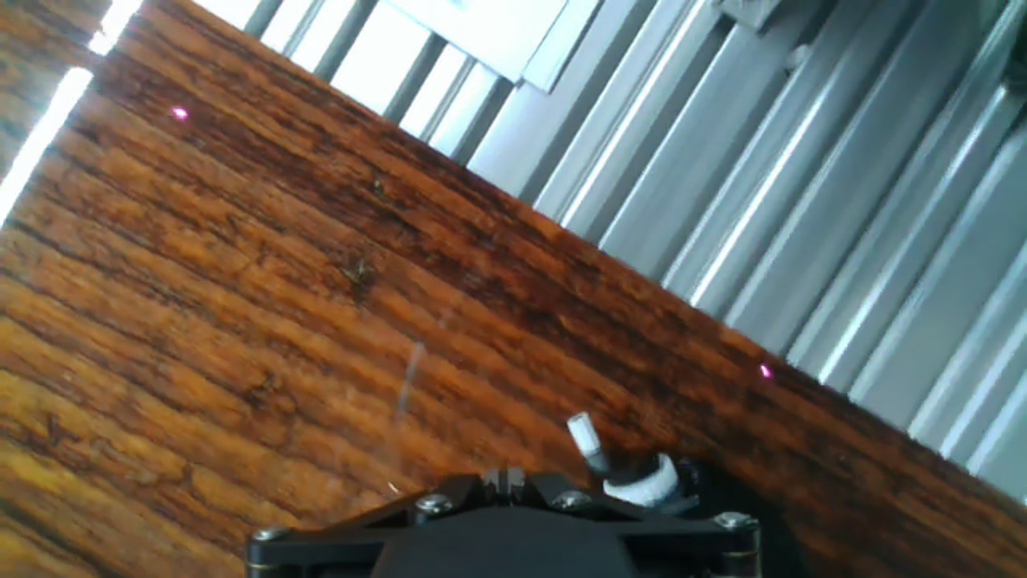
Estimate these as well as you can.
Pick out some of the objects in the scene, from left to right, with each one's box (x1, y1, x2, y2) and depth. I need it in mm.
1. corrugated metal panel: [202, 0, 1027, 498], 368 mm
2. white cylindrical object: [568, 413, 602, 456], 344 mm

